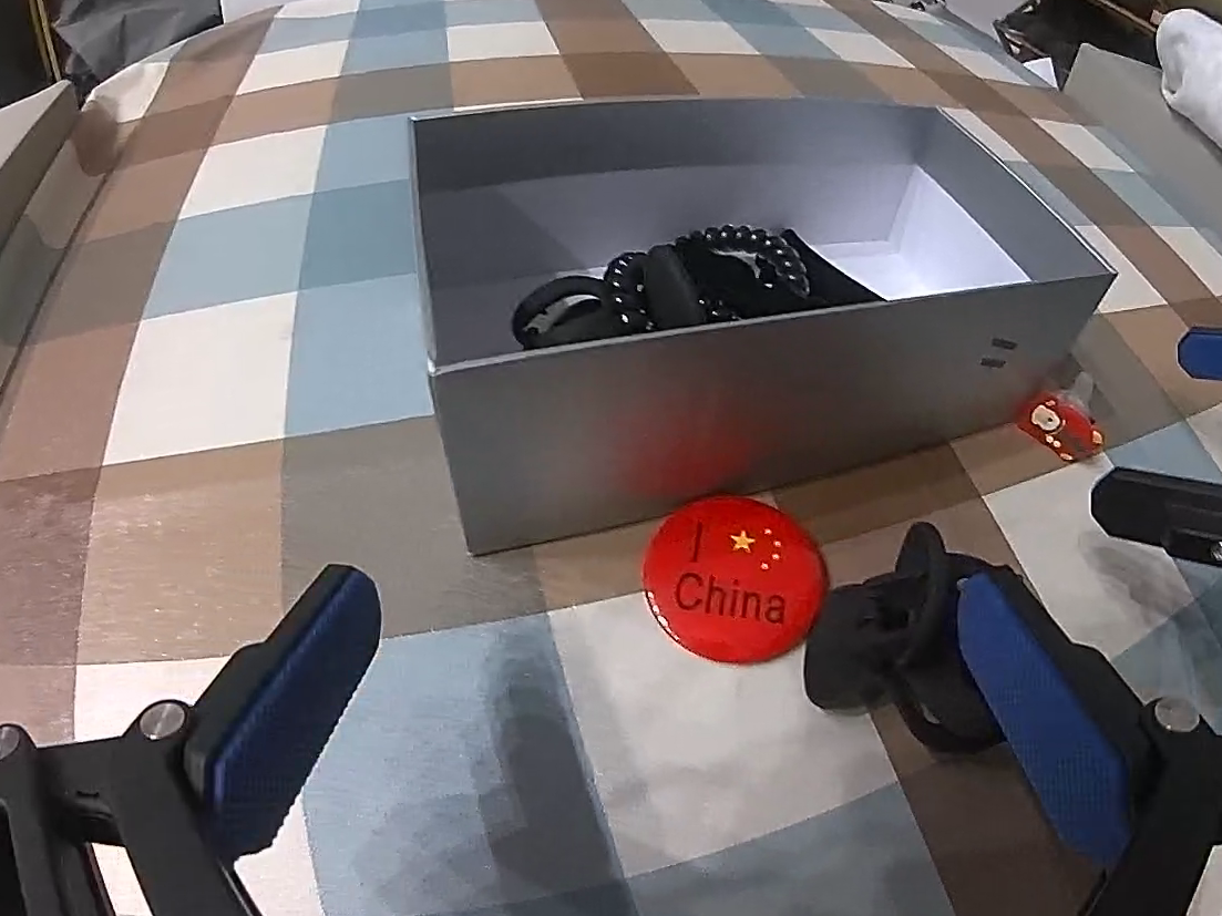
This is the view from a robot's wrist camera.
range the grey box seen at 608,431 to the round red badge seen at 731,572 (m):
0.05
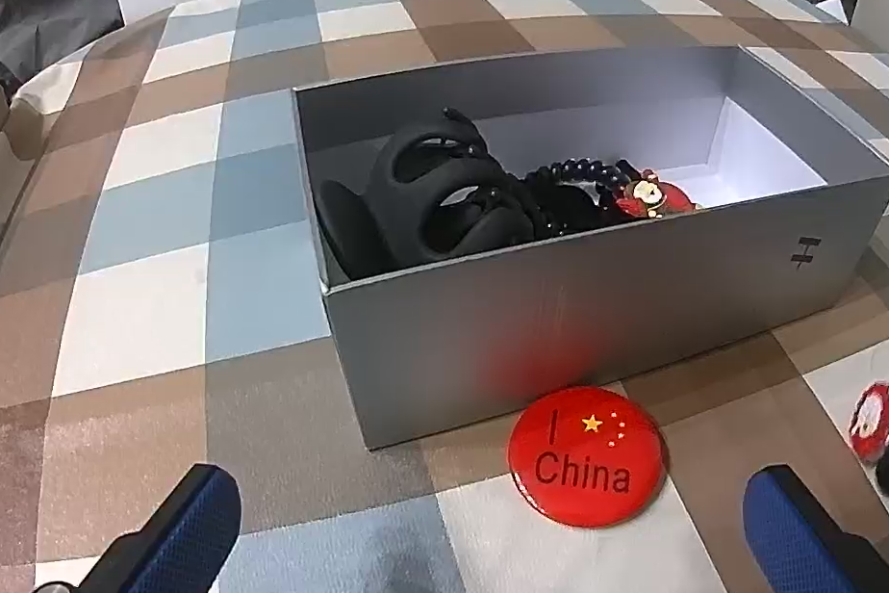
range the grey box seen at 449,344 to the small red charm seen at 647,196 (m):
0.10
